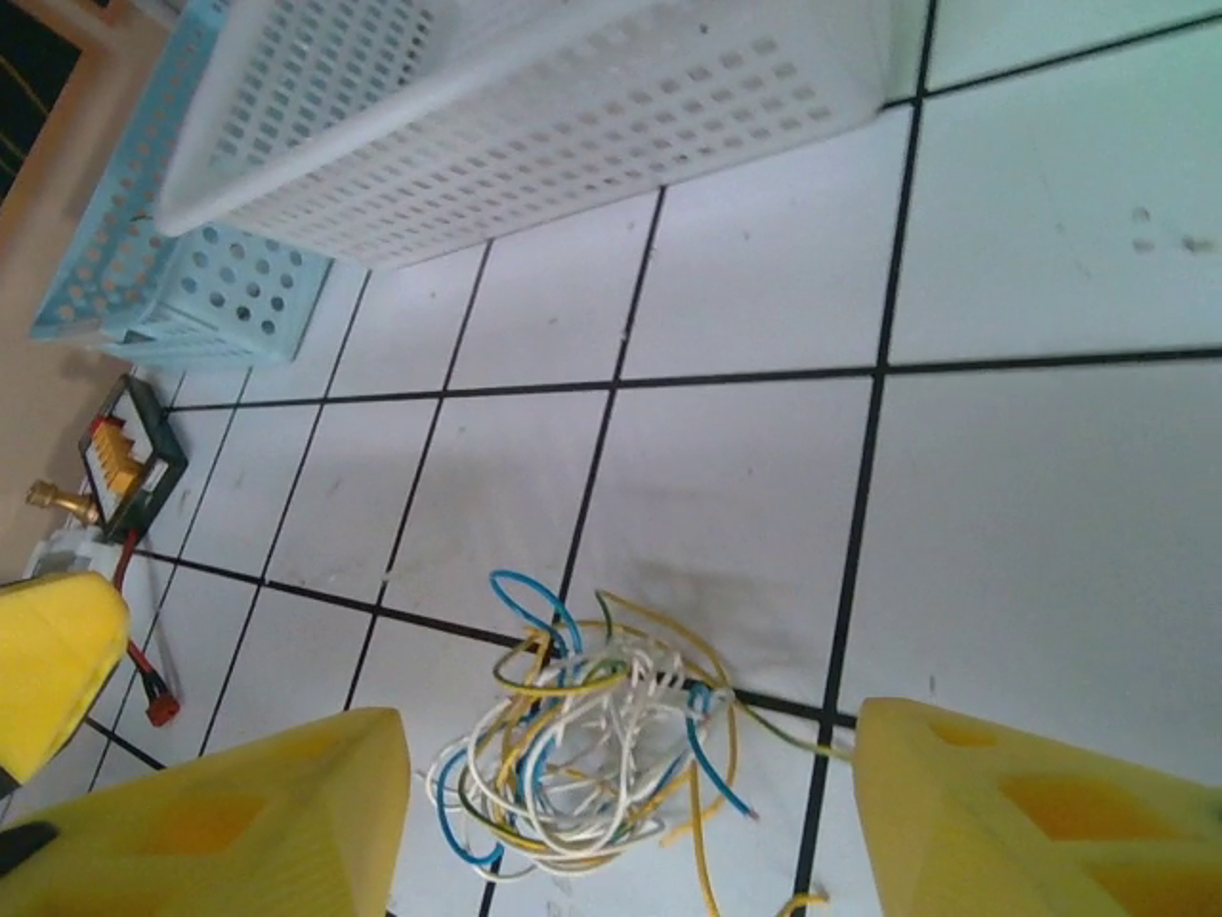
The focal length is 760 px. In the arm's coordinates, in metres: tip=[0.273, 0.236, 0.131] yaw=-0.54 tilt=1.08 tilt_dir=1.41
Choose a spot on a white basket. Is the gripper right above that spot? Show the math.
White basket: pixel (375, 132)
Going straight down, the gripper lands at: (914, 802)
Offset right in the picture: about -0.096 m
Offset up in the picture: about 0.194 m
Picture right, in the arm's axes = (cos(yaw), sin(yaw)) = (cos(-0.54), sin(-0.54)) = (0.858, -0.514)
Picture up, in the arm's axes = (-sin(yaw), cos(yaw)) = (0.514, 0.858)
Move = offset right * picture right + offset up * picture up = -0.096 * (0.858, -0.514) + 0.194 * (0.514, 0.858) = (0.017, 0.216) m
Target = tip + move = (0.273, 0.236) + (0.017, 0.216) = (0.290, 0.452) m
Length of the move = sqrt(0.017^2 + 0.216^2) = 0.217 m
Lined up (within 0.02 m)? 0.217 >= 0.02, so no
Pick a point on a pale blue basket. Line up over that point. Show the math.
Pale blue basket: pixel (210, 297)
Going straight down, the gripper lands at: (914, 802)
Offset right in the picture: about -0.296 m
Offset up in the picture: about 0.258 m
Picture right, in the arm's axes = (cos(yaw), sin(yaw)) = (cos(-0.54), sin(-0.54)) = (0.858, -0.514)
Picture up, in the arm's axes = (-sin(yaw), cos(yaw)) = (0.514, 0.858)
Move = offset right * picture right + offset up * picture up = -0.296 * (0.858, -0.514) + 0.258 * (0.514, 0.858) = (-0.121, 0.374) m
Target = tip + move = (0.273, 0.236) + (-0.121, 0.374) = (0.152, 0.610) m
Length of the move = sqrt((-0.121)^2 + 0.374^2) = 0.393 m
Lined up to begin with (within 0.02 m)? 0.393 >= 0.02, so no
